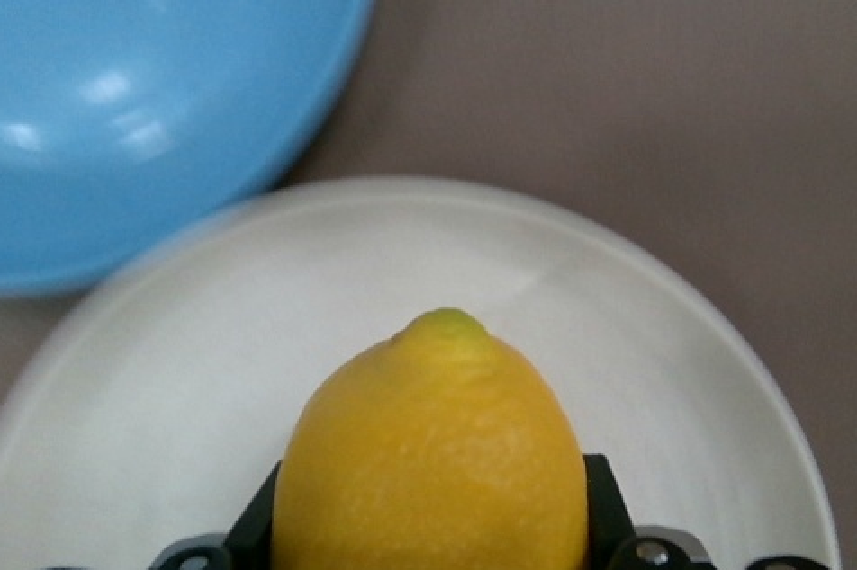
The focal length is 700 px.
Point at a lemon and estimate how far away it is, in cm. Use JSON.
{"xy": [429, 540], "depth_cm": 10.5}
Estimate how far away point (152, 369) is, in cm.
19.7
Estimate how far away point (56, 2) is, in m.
0.196
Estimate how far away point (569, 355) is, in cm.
20.5
